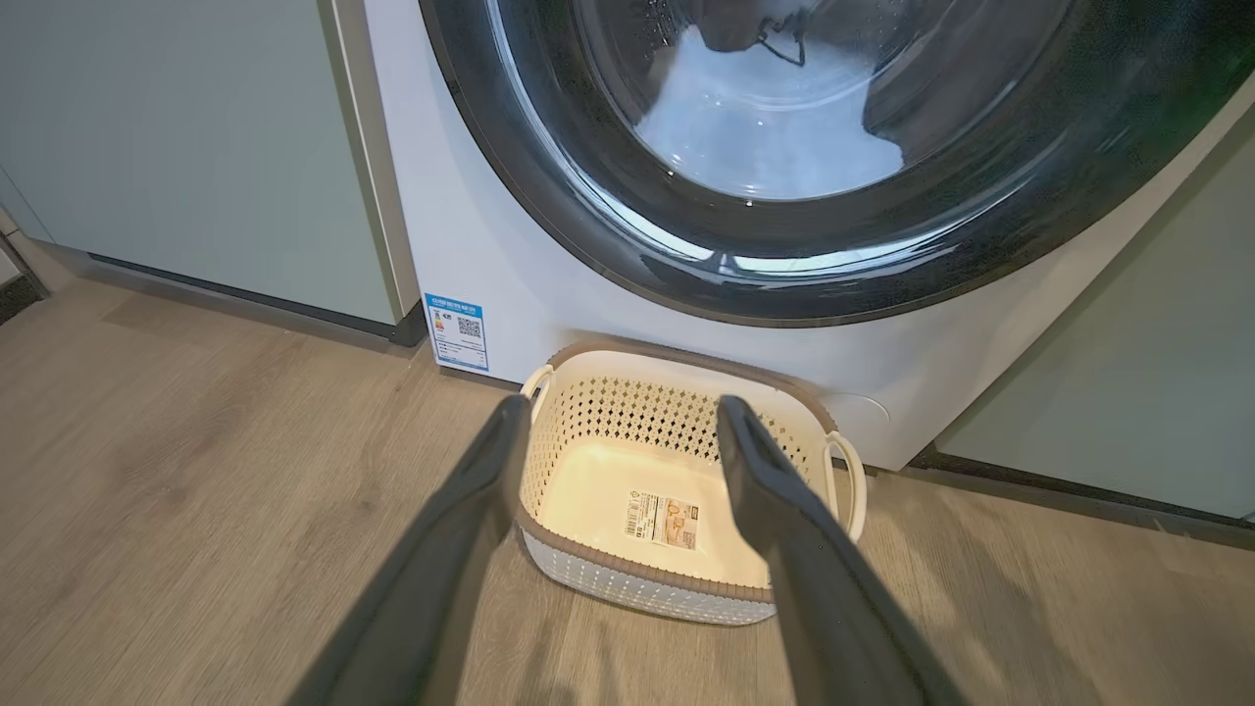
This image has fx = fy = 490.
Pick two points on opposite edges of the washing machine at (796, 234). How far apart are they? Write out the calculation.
Physical size ≈ 59.8 cm
Endpoints: (408, 234), (1133, 234)
Size in pixels = 1133 − 408 = 725 px
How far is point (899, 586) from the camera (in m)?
0.510
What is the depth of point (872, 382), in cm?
48.3
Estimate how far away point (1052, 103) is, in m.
0.274
